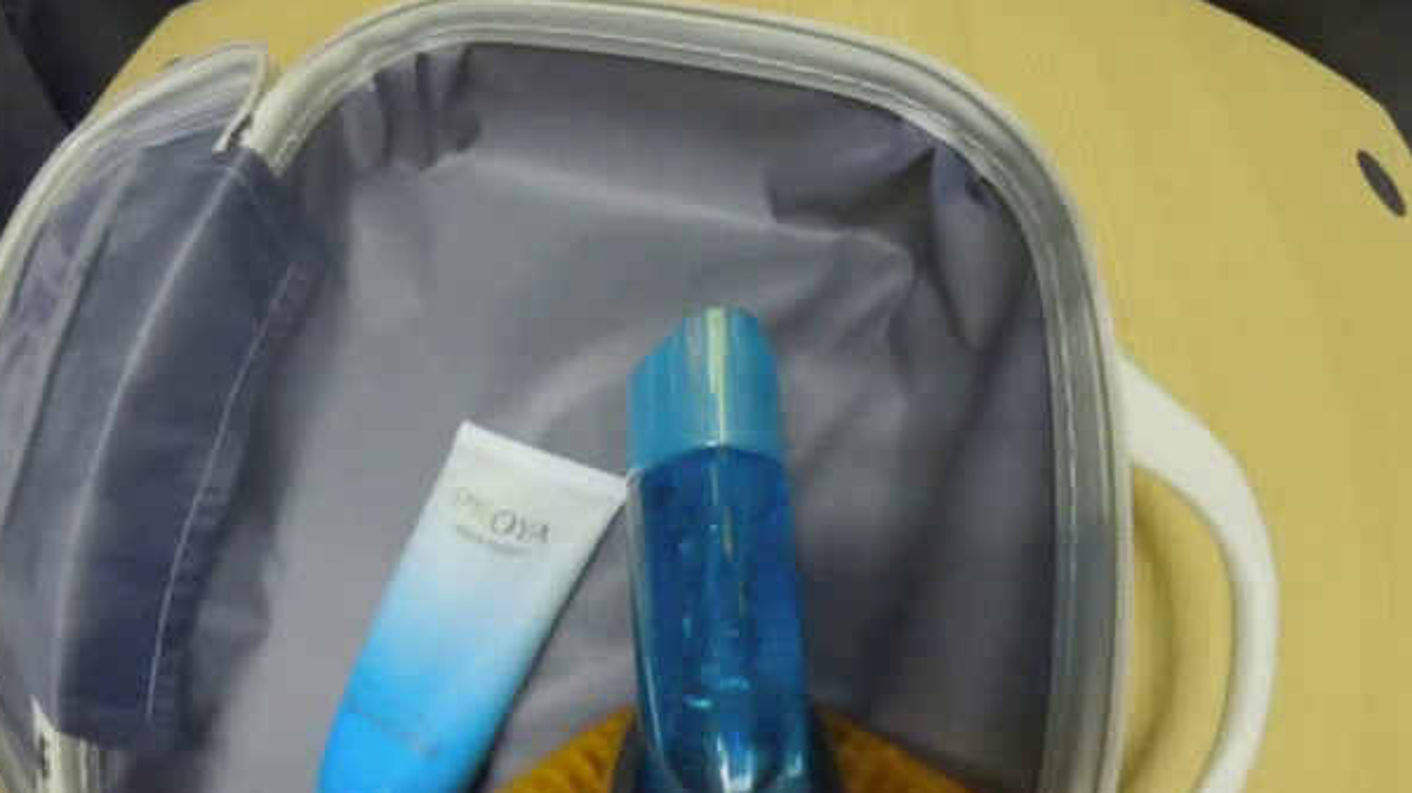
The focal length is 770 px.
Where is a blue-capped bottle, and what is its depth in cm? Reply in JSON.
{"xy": [726, 723], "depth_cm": 13.3}
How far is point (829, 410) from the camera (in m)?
0.213
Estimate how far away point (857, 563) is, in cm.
19.4
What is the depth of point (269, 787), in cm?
18.0
